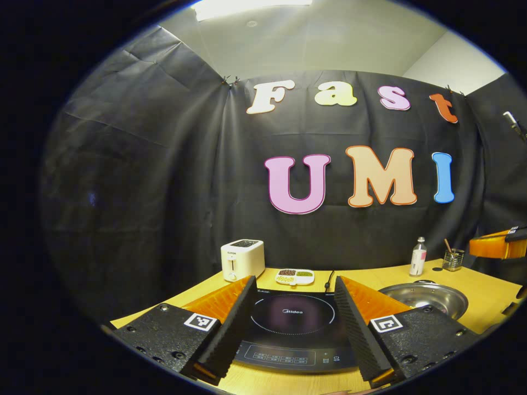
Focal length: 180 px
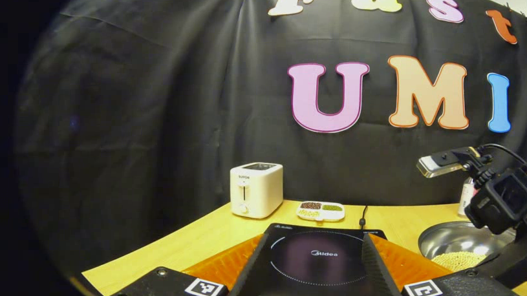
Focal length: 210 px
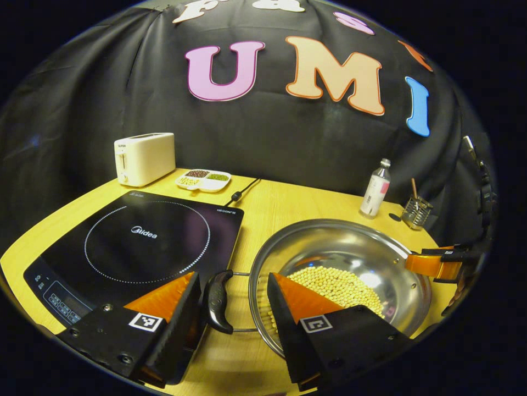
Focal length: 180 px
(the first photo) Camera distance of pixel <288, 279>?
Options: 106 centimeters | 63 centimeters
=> 63 centimeters
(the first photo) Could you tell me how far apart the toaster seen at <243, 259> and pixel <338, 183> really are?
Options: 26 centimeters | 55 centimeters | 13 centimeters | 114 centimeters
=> 55 centimeters
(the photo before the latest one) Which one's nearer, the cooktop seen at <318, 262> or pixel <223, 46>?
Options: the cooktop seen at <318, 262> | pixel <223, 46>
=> the cooktop seen at <318, 262>
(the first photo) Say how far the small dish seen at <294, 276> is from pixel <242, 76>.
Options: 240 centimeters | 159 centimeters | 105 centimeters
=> 159 centimeters
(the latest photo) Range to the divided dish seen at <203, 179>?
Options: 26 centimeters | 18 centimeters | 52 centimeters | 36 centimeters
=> 52 centimeters
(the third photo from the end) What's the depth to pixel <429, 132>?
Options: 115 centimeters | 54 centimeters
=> 54 centimeters
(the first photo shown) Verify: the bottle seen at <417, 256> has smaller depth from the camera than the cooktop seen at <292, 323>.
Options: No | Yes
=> No
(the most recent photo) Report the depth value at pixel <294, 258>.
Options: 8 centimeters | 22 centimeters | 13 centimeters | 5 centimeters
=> 22 centimeters
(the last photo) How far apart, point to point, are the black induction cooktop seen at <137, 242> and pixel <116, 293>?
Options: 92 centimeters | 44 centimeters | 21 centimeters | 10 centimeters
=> 10 centimeters
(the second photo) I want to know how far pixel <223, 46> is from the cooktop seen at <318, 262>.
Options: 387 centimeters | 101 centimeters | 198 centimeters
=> 101 centimeters
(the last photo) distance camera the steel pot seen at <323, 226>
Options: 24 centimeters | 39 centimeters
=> 24 centimeters
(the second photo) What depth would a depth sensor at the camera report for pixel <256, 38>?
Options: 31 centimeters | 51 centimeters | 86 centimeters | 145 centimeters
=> 86 centimeters
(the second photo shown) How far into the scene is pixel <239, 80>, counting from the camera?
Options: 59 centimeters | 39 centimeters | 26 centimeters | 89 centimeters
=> 89 centimeters
